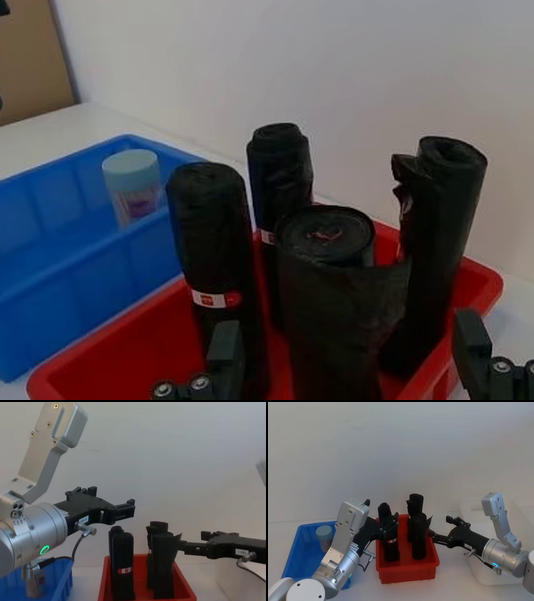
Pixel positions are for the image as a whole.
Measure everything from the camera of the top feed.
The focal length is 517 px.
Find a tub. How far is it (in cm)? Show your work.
Position in the image: (131, 186)
Edge pixels: (109, 193), (162, 178)
Apparent size = sqrt((162 - 109)^2 + (193 - 178)^2) = 55 px
Real size ≈ 4.9 cm
Depth = focal length * real size / apparent size = 517 * 4.9 / 55 = 46.1 cm
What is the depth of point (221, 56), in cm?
60.9
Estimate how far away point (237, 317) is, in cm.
30.6
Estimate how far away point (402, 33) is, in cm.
44.2
